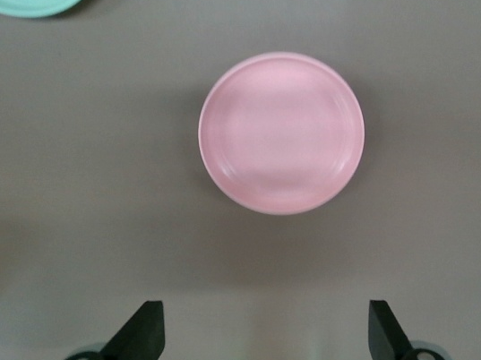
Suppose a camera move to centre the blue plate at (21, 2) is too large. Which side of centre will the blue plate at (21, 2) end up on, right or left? right
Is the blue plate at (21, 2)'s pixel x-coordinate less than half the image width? yes
